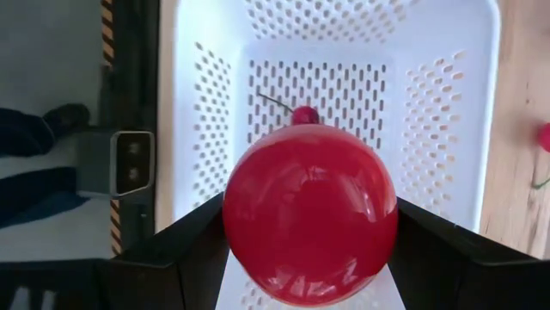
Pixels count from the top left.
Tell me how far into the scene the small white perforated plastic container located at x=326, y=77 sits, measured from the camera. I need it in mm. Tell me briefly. Approximately 211 millimetres.
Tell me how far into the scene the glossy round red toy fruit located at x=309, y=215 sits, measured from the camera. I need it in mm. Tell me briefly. Approximately 75 millimetres.
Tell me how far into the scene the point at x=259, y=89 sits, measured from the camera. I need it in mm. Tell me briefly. Approximately 214 millimetres.
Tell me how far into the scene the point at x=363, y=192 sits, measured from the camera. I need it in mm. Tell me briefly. Approximately 75 millimetres.
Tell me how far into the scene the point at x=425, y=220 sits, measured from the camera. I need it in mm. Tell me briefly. Approximately 79 millimetres.
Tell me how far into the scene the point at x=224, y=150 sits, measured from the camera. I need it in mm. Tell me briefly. Approximately 208 millimetres.
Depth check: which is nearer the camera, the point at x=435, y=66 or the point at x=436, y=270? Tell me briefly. Looks like the point at x=436, y=270.
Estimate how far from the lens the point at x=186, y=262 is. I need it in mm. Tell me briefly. 64 millimetres or so.
